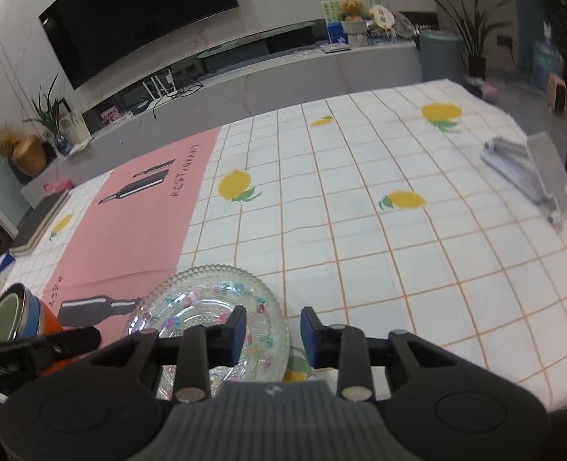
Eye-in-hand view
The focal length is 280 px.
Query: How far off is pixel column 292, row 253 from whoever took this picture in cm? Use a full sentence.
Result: Pixel column 292, row 253 appears at a camera distance of 27.0 centimeters.
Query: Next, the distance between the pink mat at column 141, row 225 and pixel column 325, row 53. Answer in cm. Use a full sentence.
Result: The Euclidean distance from the pink mat at column 141, row 225 to pixel column 325, row 53 measures 137.7 centimeters.
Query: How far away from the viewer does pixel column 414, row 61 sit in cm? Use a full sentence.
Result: In this image, the depth of pixel column 414, row 61 is roughly 123.9 centimeters.
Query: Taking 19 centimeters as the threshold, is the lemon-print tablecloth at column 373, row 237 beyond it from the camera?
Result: Yes.
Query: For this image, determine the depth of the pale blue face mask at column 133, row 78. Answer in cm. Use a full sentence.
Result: I can't spot any pale blue face mask.
